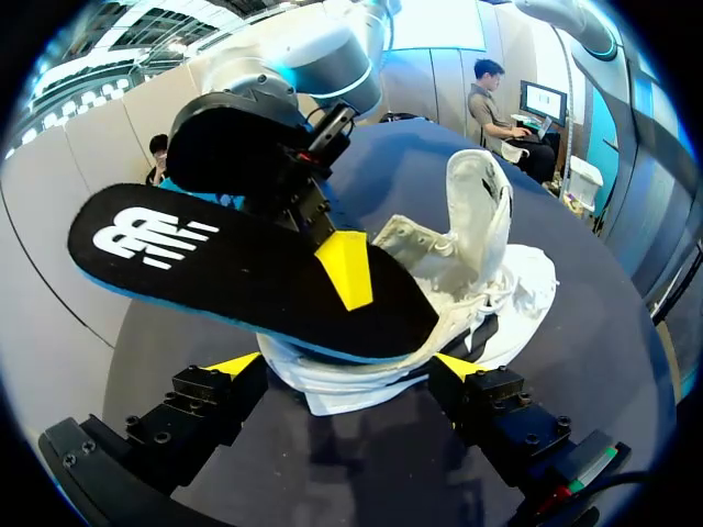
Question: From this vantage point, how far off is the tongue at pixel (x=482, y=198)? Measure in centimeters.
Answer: 12.3

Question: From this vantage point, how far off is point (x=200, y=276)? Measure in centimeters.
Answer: 7.5

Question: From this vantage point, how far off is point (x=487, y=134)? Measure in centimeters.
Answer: 136.2

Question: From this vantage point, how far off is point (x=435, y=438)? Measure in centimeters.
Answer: 14.7

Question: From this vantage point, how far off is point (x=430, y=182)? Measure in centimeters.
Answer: 41.2

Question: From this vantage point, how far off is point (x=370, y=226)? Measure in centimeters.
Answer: 35.0

